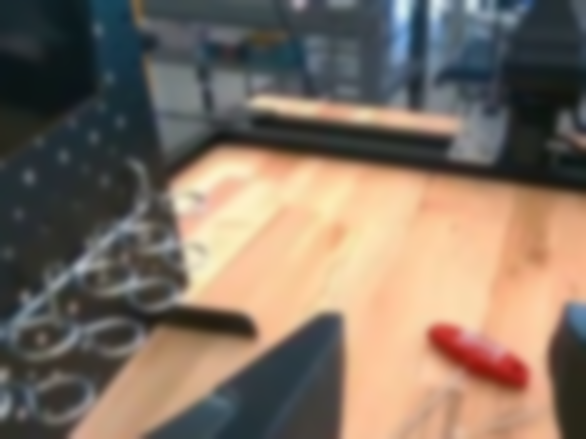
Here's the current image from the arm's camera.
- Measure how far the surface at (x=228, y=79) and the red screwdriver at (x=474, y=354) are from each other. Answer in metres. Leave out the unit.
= 3.047
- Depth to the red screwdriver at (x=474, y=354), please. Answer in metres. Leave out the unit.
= 0.383
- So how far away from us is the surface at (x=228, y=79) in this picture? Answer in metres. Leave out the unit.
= 3.282
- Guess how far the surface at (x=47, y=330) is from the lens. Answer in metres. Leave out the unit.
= 0.310
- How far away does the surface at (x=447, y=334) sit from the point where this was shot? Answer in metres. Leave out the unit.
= 0.402
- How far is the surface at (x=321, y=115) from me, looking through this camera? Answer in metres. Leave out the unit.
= 0.817
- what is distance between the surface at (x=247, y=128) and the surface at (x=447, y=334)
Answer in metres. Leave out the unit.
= 0.434
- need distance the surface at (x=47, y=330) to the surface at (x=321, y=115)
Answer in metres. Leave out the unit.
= 0.565
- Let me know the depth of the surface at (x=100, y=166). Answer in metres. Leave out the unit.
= 0.349
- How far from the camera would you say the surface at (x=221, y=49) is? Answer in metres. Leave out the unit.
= 2.625
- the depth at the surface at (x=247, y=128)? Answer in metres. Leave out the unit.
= 0.759
